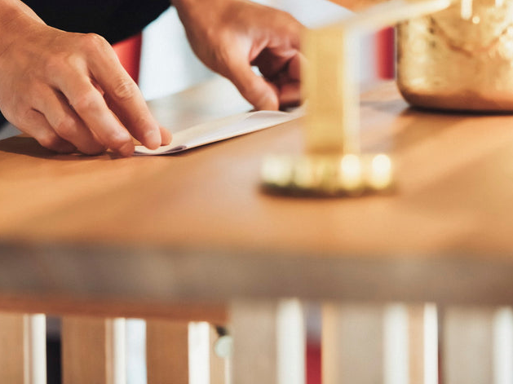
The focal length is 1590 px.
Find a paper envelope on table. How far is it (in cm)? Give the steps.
Location: (220, 130)
Opposite edges: (135, 152), (302, 109)
Size in the image = √((302 - 135)² + (152 - 109)²) = 172 px
Physical size ≈ 14.6 cm
Depth = focal length × physical size / size in the image = 1590 × 14.6 / 172 = 135.0 cm
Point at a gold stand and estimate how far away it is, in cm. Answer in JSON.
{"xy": [342, 103], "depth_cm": 101.1}
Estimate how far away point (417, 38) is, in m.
1.345
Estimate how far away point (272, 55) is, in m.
1.630
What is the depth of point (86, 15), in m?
1.778
